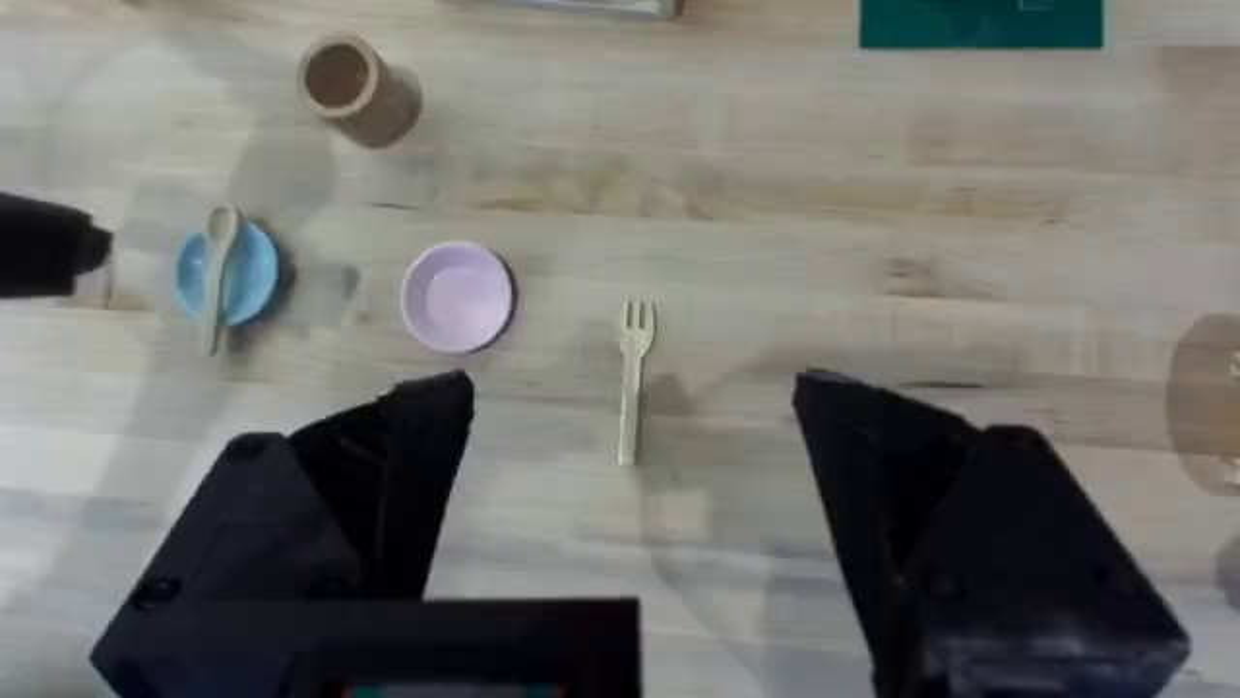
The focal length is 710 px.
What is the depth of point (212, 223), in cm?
50.9
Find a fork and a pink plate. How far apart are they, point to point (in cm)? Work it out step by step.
Fork: at (640, 309), depth ~ 49.2 cm
Pink plate: at (458, 282), depth ~ 50.0 cm
Gap across the image ~ 13.0 cm
Depth gap = 50.0 - 49.2 = 0.8 cm
Distance = sqrt(gap across the image**2 + depth gap**2) = sqrt(13.0**2 + 0.8**2) = 13.0 cm
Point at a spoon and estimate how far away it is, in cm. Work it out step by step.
Pixel: (225, 216)
Edges: (201, 346), (226, 207)
Size in the image = sqrt((226 - 201)**2 + (346 - 207)**2) = 141 px
True size ~ 10.1 cm
Distance = focal length * true size / size in the image = 710 * 10.1 / 141 = 50.9 cm
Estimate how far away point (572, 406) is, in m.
0.49
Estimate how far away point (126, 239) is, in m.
0.53
